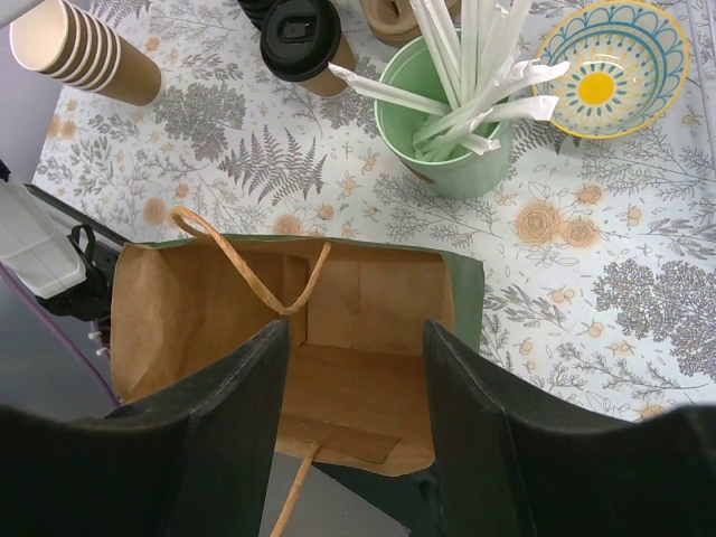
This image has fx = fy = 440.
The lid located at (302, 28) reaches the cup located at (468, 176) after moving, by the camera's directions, 148 mm to the right, 158 mm down and 55 mm back.
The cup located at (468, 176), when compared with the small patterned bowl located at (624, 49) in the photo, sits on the left.
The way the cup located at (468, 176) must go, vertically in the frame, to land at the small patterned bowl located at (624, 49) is up.
